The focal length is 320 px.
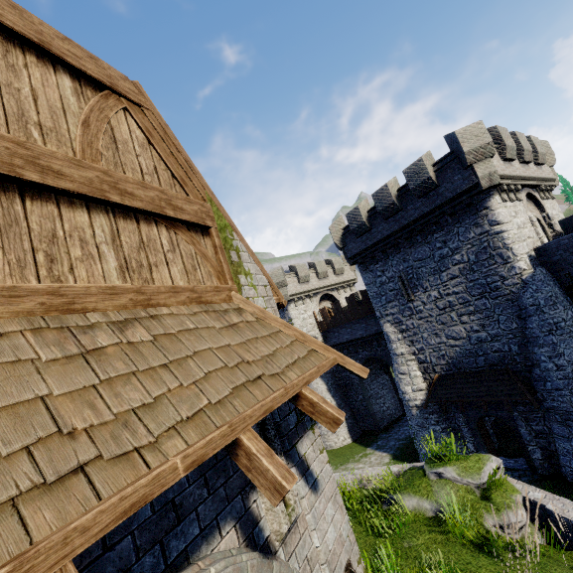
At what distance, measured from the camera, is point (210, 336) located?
3.23m

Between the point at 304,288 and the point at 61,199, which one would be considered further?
the point at 304,288

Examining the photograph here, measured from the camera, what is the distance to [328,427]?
3.34 m

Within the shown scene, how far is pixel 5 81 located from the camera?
2.76m

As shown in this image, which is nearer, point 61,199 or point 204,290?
point 61,199

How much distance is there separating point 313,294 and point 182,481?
3063 cm

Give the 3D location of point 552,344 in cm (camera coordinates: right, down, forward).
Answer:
(1198, 257, 1391)

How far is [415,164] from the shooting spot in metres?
16.9

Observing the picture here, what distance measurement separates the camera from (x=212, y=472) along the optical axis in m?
3.03

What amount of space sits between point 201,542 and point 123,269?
8.01 feet

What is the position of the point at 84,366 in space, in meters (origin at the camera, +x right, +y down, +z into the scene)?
(-1.29, 0.51, 2.11)

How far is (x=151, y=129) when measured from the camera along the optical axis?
418 centimetres

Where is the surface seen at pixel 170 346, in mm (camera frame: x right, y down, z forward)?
(-979, 500, 2756)

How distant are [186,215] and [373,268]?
19211 millimetres

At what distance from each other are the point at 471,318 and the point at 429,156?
9148 mm

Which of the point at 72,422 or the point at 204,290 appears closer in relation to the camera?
the point at 72,422

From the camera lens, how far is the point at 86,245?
2.85 m

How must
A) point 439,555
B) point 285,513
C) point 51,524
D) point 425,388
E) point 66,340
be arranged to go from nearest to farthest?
1. point 51,524
2. point 66,340
3. point 285,513
4. point 439,555
5. point 425,388

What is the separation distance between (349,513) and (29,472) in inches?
406

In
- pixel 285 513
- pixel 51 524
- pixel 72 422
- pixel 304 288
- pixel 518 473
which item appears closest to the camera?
pixel 51 524

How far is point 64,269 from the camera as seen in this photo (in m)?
2.61

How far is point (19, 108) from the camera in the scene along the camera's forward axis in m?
2.78

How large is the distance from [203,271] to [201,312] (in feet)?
2.35
